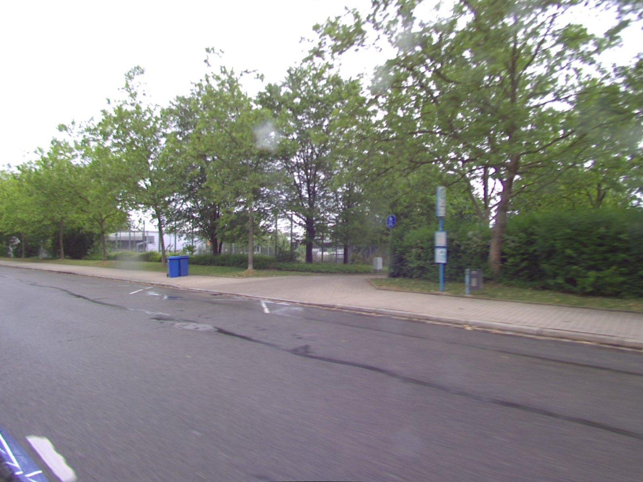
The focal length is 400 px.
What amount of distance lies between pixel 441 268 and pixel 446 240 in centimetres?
316

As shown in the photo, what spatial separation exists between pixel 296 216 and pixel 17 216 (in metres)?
29.9

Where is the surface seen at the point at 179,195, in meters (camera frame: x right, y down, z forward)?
(-9.46, -2.93, 26.68)

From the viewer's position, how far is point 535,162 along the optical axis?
1324 centimetres

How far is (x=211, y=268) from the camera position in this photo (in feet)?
85.8

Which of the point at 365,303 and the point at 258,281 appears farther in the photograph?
the point at 258,281

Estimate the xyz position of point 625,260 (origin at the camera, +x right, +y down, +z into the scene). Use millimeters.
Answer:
(8093, 493, 10714)

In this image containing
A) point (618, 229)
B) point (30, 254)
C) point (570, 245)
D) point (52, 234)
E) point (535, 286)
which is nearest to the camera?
point (618, 229)

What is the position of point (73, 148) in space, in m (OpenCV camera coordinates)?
(-20.73, -7.51, 33.37)

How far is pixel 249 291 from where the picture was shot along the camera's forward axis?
48.7ft

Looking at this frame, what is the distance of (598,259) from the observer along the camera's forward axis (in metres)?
11.1

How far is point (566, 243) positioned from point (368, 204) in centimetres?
2121

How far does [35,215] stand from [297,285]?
33644mm

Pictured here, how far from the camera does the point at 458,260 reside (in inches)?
587

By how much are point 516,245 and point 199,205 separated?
24.0 meters

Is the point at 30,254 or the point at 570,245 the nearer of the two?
the point at 570,245

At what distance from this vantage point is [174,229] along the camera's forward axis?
106ft

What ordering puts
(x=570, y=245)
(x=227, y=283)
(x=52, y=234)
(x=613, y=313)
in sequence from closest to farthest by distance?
(x=613, y=313)
(x=570, y=245)
(x=227, y=283)
(x=52, y=234)

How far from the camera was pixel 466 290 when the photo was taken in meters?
13.1

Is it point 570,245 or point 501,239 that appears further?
point 501,239

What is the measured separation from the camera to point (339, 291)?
1388cm

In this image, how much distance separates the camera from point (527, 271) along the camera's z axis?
13.5 meters

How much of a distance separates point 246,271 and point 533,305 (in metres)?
14.4
